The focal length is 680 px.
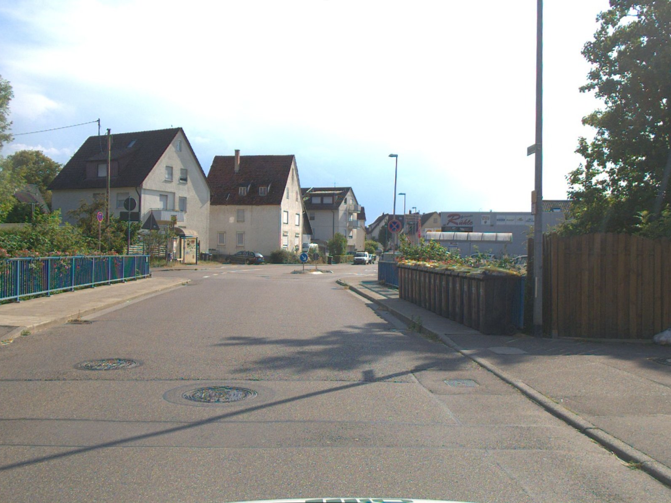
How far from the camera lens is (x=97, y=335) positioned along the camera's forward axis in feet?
38.4

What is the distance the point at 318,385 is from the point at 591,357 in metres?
4.41

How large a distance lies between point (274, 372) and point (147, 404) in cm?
210

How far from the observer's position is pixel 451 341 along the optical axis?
11.5 m

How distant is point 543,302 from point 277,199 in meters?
68.6

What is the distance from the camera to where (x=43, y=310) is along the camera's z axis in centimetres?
1476

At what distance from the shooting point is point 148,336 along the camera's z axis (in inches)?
459

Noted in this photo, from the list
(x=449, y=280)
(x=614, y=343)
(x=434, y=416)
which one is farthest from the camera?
(x=449, y=280)

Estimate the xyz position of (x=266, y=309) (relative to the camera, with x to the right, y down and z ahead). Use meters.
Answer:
(-1.70, 1.36, 16.73)

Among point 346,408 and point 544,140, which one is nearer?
point 346,408

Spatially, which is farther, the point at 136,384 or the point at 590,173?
the point at 590,173

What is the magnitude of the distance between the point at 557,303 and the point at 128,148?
58795 mm

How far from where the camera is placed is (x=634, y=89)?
2291 centimetres

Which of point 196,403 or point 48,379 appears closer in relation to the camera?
point 196,403

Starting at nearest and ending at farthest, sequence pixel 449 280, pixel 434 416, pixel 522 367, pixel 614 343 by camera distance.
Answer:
1. pixel 434 416
2. pixel 522 367
3. pixel 614 343
4. pixel 449 280

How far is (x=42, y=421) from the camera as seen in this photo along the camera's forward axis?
6157mm

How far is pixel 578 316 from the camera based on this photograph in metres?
12.2

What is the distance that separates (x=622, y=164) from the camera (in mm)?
24339

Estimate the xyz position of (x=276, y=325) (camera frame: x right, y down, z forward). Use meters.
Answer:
(-1.18, 1.41, 13.50)

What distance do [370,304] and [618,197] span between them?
13038 mm

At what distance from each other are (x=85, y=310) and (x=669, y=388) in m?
12.0

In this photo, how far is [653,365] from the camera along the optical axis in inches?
368

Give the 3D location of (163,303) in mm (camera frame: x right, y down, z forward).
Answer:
(-4657, 1333, 18217)
